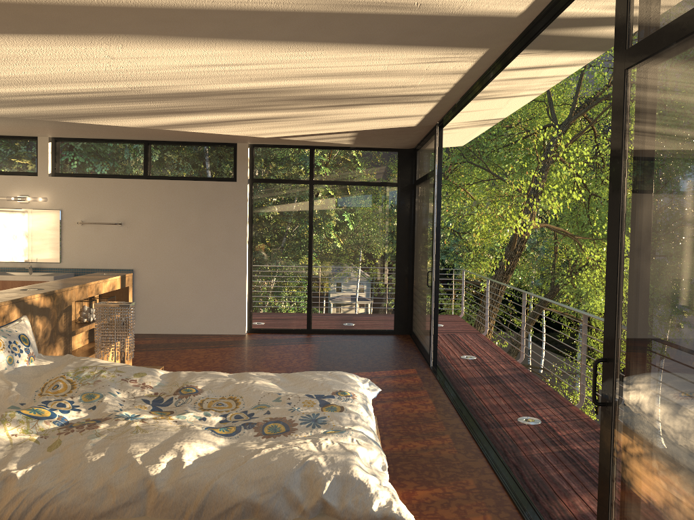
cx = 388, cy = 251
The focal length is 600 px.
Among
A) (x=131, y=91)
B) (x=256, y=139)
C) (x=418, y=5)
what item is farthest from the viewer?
(x=256, y=139)

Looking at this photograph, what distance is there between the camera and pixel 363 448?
7.63 ft

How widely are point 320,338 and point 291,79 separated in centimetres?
464

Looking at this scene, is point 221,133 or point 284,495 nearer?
point 284,495

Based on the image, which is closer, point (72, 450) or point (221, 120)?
point (72, 450)

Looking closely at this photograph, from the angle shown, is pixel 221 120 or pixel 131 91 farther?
pixel 221 120

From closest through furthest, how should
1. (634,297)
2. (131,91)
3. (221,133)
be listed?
(634,297), (131,91), (221,133)

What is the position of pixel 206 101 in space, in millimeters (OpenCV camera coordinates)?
(-1150, -941, 3777)

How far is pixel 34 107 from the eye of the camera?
3.36 meters

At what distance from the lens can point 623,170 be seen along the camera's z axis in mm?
2006

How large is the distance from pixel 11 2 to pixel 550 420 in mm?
4114

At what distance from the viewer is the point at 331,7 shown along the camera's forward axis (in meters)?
2.44

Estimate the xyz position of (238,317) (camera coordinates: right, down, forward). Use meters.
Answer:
(-1.95, 0.86, 7.78)

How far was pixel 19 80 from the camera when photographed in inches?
112

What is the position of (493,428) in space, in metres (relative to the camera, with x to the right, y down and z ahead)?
(0.75, 1.28, 4.31)

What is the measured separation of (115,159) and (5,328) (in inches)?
198

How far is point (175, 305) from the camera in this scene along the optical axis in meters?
7.71

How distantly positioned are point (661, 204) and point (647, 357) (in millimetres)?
465

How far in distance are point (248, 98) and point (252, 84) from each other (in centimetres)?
36

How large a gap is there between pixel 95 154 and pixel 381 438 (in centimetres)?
571

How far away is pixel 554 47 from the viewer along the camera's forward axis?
11.8 feet

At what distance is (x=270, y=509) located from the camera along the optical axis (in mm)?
1976

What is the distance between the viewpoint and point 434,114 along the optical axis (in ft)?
17.8
